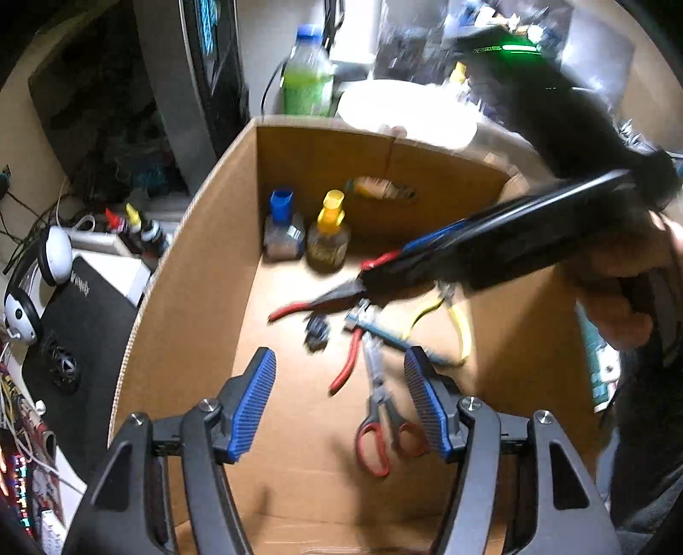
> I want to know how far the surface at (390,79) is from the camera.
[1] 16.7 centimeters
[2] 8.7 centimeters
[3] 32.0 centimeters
3
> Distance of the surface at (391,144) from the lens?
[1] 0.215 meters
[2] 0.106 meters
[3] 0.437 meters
1
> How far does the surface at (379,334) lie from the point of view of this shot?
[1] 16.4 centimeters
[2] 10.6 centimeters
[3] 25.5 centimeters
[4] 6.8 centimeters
3
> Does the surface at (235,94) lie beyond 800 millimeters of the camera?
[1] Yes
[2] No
2
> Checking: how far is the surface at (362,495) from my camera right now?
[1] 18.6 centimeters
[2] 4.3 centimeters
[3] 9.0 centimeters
1
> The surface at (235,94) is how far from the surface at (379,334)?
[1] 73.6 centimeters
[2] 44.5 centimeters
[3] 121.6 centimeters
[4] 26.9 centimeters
2
